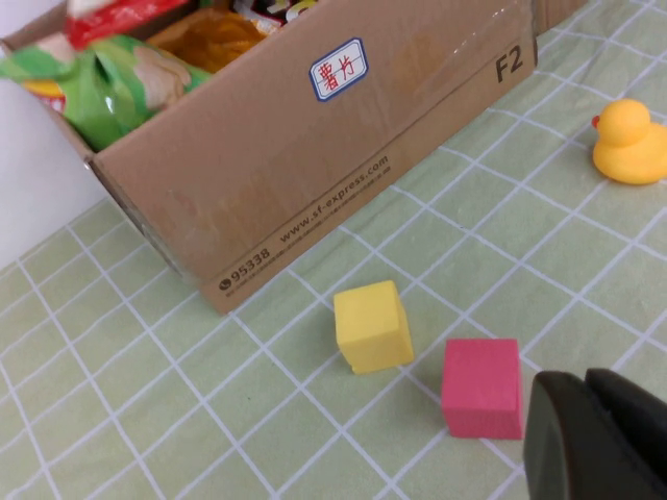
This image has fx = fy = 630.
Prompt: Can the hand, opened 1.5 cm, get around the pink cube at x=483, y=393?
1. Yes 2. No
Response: 2

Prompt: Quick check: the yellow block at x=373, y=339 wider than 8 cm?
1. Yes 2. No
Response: 2

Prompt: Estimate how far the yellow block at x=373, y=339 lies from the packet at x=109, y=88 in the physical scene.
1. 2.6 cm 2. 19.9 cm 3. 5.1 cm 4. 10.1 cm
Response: 2

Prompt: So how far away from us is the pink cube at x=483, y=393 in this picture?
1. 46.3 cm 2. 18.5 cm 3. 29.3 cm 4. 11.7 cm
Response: 3

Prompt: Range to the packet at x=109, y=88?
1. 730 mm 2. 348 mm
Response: 2

